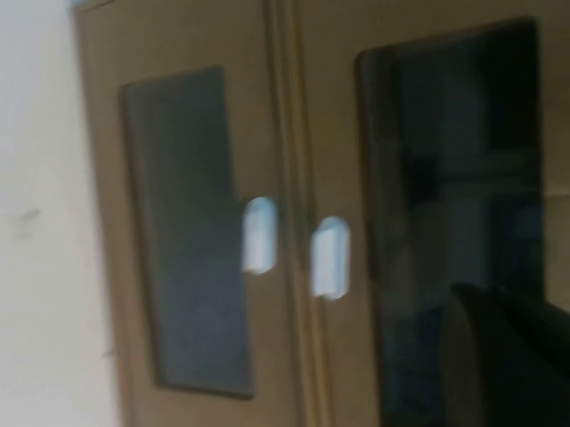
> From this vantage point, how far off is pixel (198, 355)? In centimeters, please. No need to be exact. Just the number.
31
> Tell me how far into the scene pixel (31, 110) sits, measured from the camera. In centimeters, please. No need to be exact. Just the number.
31
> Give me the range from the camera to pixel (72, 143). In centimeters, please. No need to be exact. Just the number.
33
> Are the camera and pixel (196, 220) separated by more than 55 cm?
Nope
